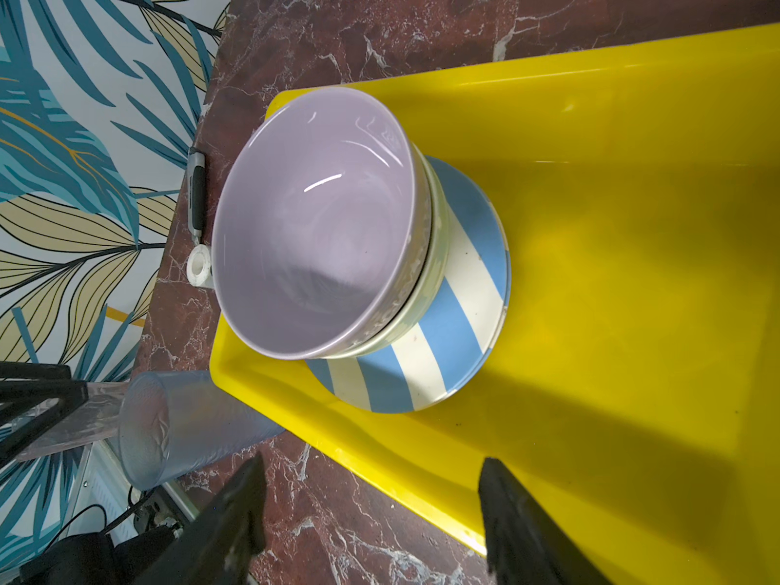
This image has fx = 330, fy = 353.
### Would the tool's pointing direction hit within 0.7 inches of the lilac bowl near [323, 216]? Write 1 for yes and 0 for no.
0

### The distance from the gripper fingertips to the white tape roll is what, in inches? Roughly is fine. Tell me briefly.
Something like 17 inches.

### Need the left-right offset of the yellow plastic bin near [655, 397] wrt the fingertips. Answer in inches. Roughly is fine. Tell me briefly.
Should be 7 inches to the right.

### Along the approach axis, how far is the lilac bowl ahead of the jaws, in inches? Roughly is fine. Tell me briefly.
Around 8 inches to go.

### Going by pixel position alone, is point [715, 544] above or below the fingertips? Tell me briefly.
Point [715, 544] appears below the fingertips in the image.

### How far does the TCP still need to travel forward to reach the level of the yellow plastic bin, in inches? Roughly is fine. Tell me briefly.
Approx. 4 inches.

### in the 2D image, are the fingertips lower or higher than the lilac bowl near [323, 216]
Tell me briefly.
The fingertips are lower in the 2D image.

